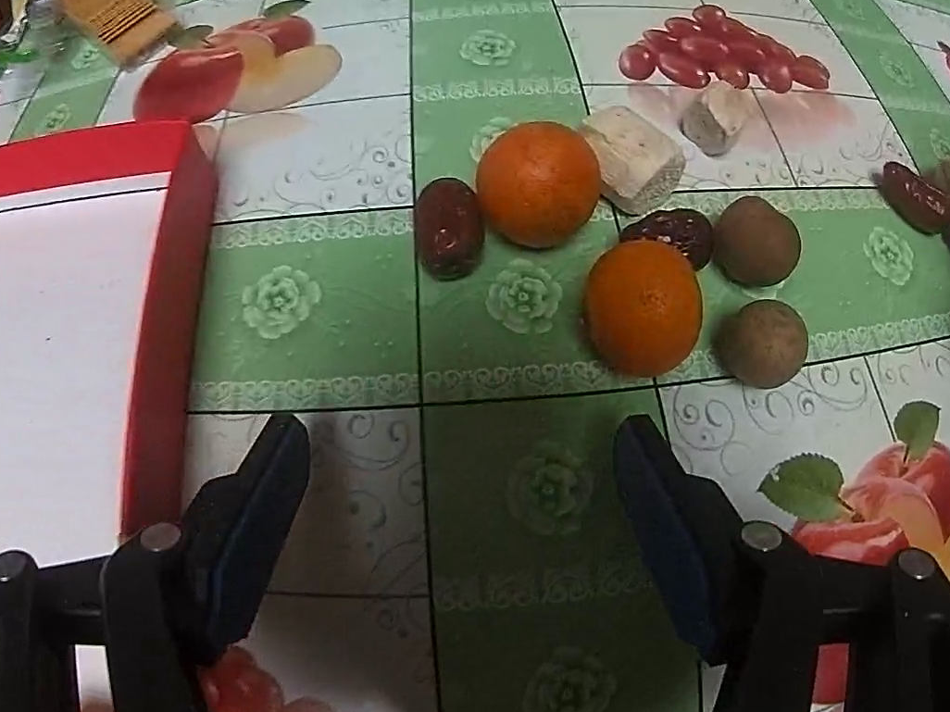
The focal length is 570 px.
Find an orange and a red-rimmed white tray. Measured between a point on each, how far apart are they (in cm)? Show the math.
Orange: pixel (537, 188), depth ≈ 13.5 cm
Red-rimmed white tray: pixel (43, 430), depth ≈ 12.4 cm
Gap in the image plane ≈ 15.0 cm
Depth gap = 13.5 - 12.4 = 1.1 cm
Straight-line distance = √(gap in the image plane² + depth gap²) = √(15.0² + 1.1²) = 15.0 cm
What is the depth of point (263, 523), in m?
0.085
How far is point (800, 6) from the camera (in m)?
0.216
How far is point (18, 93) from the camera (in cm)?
21.6
